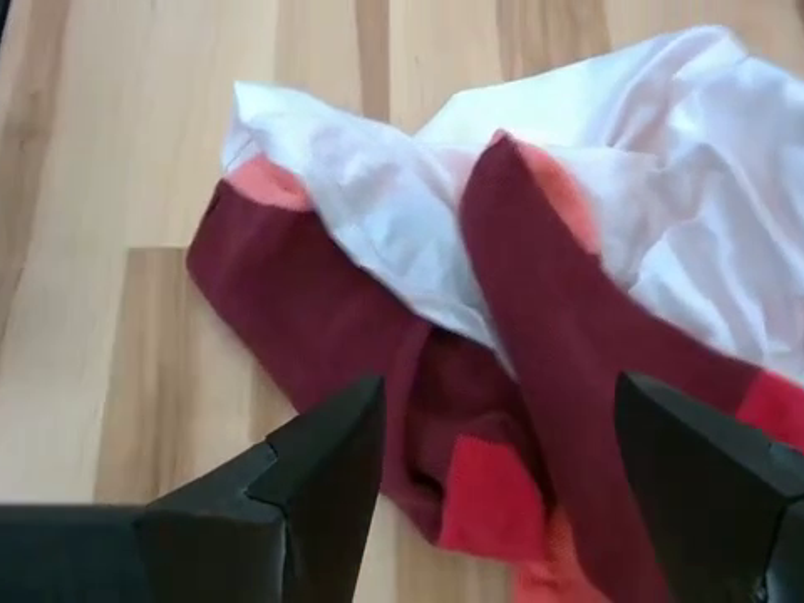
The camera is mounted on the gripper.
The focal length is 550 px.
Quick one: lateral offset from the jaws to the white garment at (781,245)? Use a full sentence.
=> I need to move sideways to line up with the white garment at (781,245), and the move is 8 cm to the right.
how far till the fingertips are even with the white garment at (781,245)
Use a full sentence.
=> Only counting the approach direction, the white garment at (781,245) is forward of the fingertip plane by 5 cm.
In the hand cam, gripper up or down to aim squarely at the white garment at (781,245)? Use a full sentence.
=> Seen from the hand camera, aiming at the white garment at (781,245) calls for a shift up.
